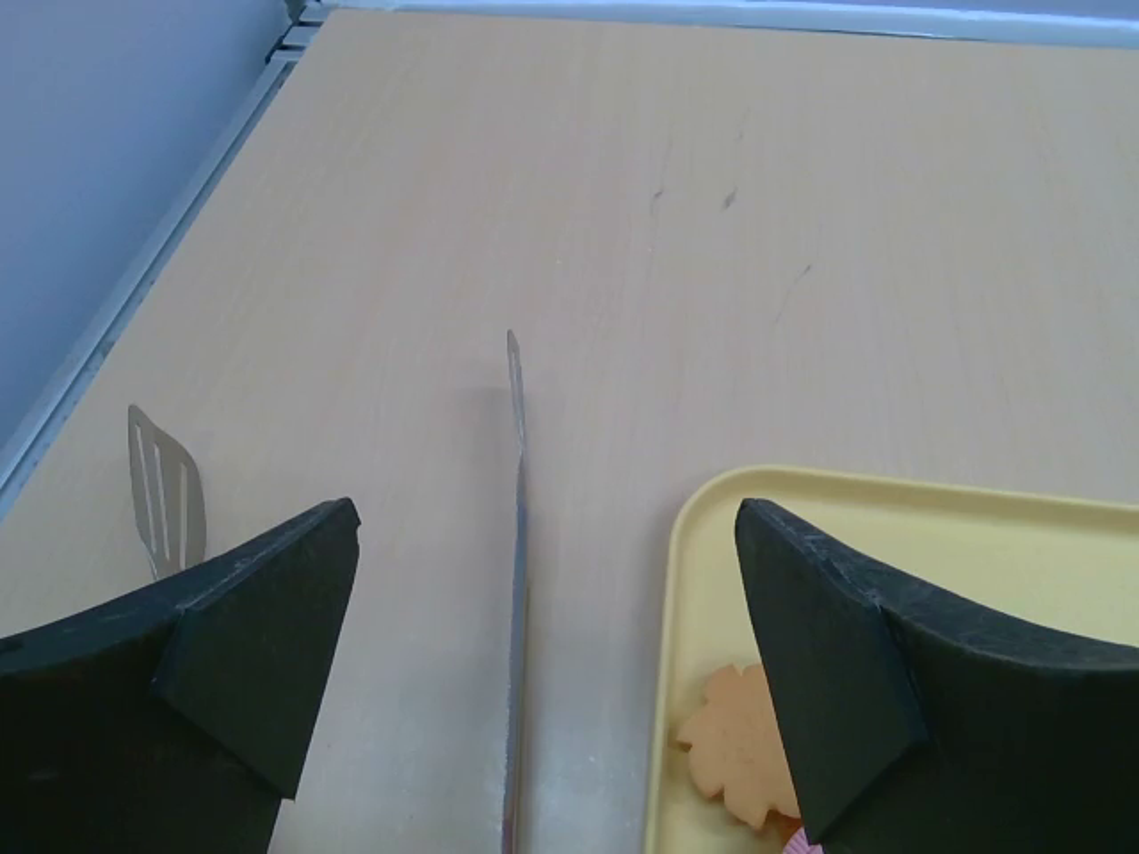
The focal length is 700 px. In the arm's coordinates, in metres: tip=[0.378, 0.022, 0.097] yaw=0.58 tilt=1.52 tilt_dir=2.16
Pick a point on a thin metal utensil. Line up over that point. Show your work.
Thin metal utensil: at (516, 588)
Going straight down, the gripper lands at: (565, 646)
Gap right in the picture ≈ -0.016 m
Gap up in the picture ≈ 0.020 m
Picture right, in the arm's axes = (cos(yaw), sin(yaw)) = (cos(0.58), sin(0.58)) = (0.836, 0.548)
Picture up, in the arm's axes = (-sin(yaw), cos(yaw)) = (-0.548, 0.836)
Move = gap right * picture right + gap up * picture up = -0.016 * (0.836, 0.548) + 0.020 * (-0.548, 0.836) = (-0.024, 0.008) m
Target = tip + move = (0.378, 0.022) + (-0.024, 0.008) = (0.354, 0.030) m
Distance to move = sqrt((-0.024)^2 + 0.008^2) = 0.025 m
Lined up before moving (within 0.02 m)? 0.025 >= 0.02, so no
